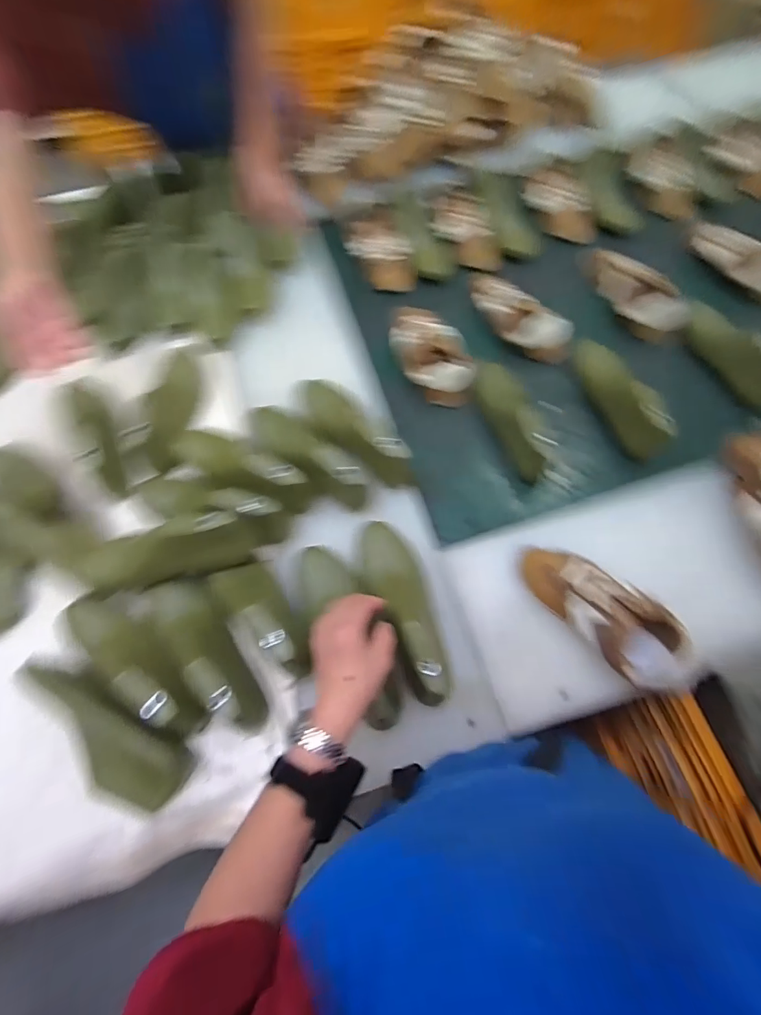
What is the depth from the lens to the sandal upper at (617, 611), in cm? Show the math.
Edge pixels: (528, 548), (684, 691)
Actual span across the view ≈ 25.9 cm
Apparent span = √((684 − 528)² + (691 − 548)²) = 212 px
Focal length ≈ 450 px
Depth = focal length × actual span / apparent span = 450 × 25.9 / 212 = 55.0 cm
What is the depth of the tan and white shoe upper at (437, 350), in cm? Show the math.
Edge pixels: (407, 306), (456, 407)
Actual span across the view ≈ 19.7 cm
Apparent span = √((456 − 407)² + (407 − 306)²) = 112 px
Depth = focal length × actual span / apparent span = 450 × 19.7 / 112 = 79.2 cm
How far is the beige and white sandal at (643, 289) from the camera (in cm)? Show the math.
Edge pixels: (595, 249), (676, 333)
Actual span across the view ≈ 22.3 cm
Apparent span = √((676 − 595)² + (333 − 249)²) = 117 px
Depth = focal length × actual span / apparent span = 450 × 22.3 / 117 = 85.8 cm
